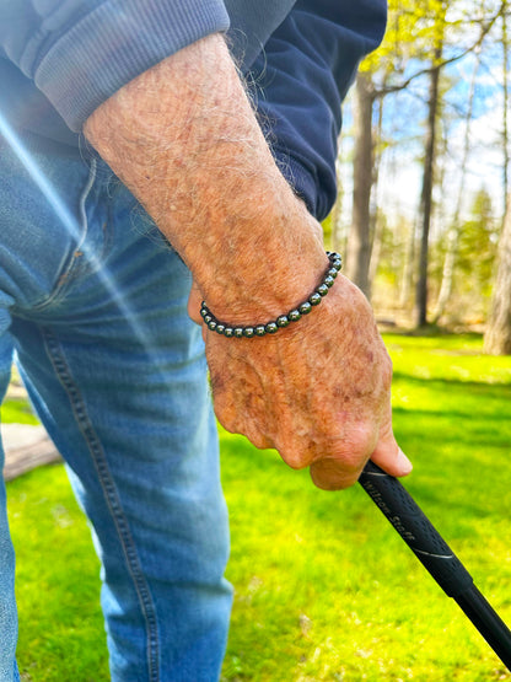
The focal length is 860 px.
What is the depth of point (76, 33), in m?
0.379
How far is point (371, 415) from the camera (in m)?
0.423
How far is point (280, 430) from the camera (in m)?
0.423
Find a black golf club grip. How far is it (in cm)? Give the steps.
Pixel: (415, 530)
Opposite edges: (366, 465), (463, 591)
Apparent size = sqrt((463 - 366)^2 + (591 - 465)^2) = 159 px
Physical size: about 8.6 cm
Depth = focal length * physical size / apparent size = 860 * 8.6 / 159 = 46.5 cm
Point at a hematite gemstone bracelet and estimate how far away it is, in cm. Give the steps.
Pixel: (283, 317)
Opposite edges: (218, 333), (342, 266)
Apparent size = sqrt((342 - 218)^2 + (333 - 266)^2) = 141 px
Physical size: about 6.8 cm
Depth = focal length * physical size / apparent size = 860 * 6.8 / 141 = 41.5 cm
